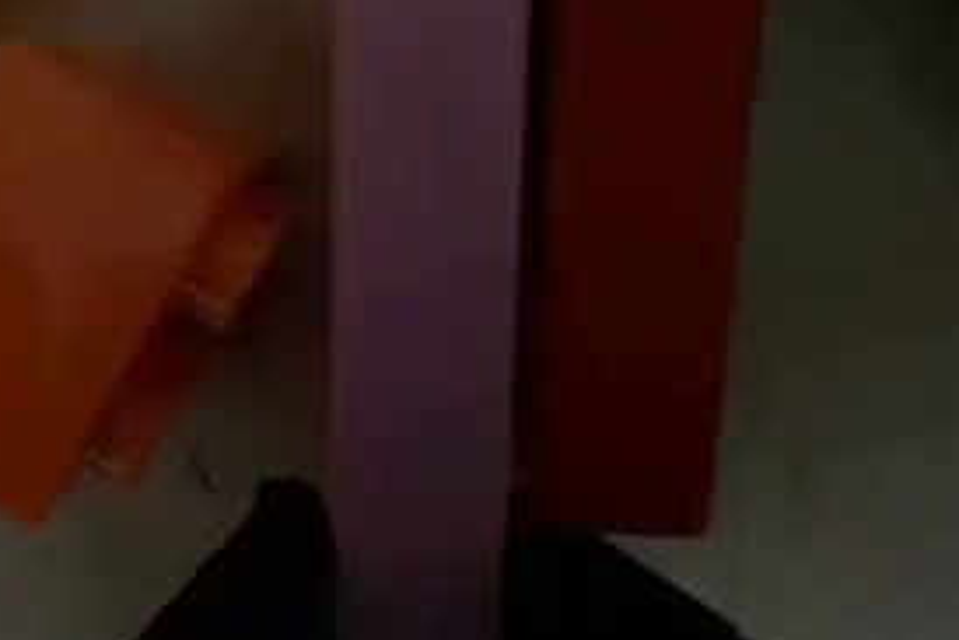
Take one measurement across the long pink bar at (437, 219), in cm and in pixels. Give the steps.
True span ≈ 1.4 cm
Opposite edges: (336, 217), (518, 222)
Span in pixels = √((518 - 336)² + (222 - 217)²) = 182 px
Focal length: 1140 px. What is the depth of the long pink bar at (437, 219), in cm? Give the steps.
Depth = focal length · true span / span in pixels = 1140 · 1.4 / 182 = 8.8 cm
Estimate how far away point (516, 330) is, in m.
0.096
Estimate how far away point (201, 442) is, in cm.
12.1
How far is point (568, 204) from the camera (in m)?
0.090
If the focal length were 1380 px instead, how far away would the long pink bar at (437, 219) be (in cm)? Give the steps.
Depth = focal length · true span / span in pixels = 1380 · 1.4 / 182 = 10.6 cm
